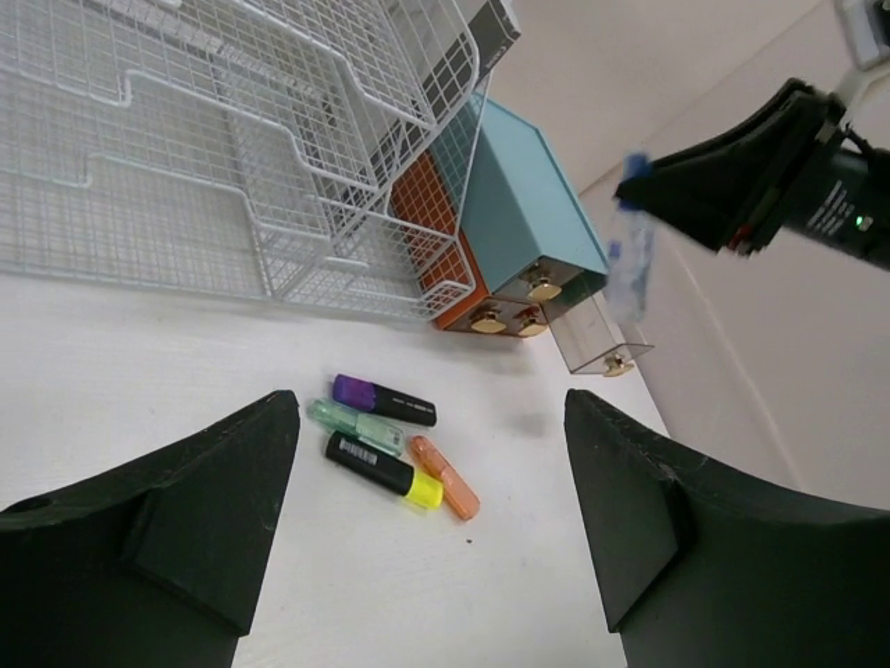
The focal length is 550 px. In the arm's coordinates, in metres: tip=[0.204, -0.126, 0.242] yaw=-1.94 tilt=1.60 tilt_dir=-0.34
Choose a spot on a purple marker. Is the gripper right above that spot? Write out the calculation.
Purple marker: at (363, 395)
Where the gripper would land: (141, 602)
Gap right in the image ≈ 0.109 m
Gap up in the image ≈ 0.176 m
Image right, in the arm's axes = (cos(yaw), sin(yaw)) = (cos(-1.94), sin(-1.94)) = (-0.361, -0.933)
Image up, in the arm's axes = (-sin(yaw), cos(yaw)) = (0.933, -0.361)
Move = gap right × image right + gap up × image up = 0.109 × (-0.361, -0.933) + 0.176 × (0.933, -0.361) = (0.125, -0.165) m
New position = tip + move = (0.204, -0.126) + (0.125, -0.165) = (0.329, -0.291) m
Distance to move = √(0.125² + (-0.165)²) = 0.207 m
Lined up (within 0.02 m)? 0.207 ≥ 0.02, so no
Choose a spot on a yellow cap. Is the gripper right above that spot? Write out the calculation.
Yellow cap: at (424, 493)
Where the gripper would land: (141, 602)
Gap right in the image ≈ 0.177 m
Gap up in the image ≈ 0.113 m
Image right, in the arm's axes = (cos(yaw), sin(yaw)) = (cos(-1.94), sin(-1.94)) = (-0.361, -0.933)
Image up, in the arm's axes = (-sin(yaw), cos(yaw)) = (0.933, -0.361)
Move = gap right × image right + gap up × image up = 0.177 × (-0.361, -0.933) + 0.113 × (0.933, -0.361) = (0.042, -0.206) m
New position = tip + move = (0.204, -0.126) + (0.042, -0.206) = (0.246, -0.332) m
Distance to move = √(0.042² + (-0.206)²) = 0.210 m
Lined up (within 0.02 m)? 0.210 ≥ 0.02, so no
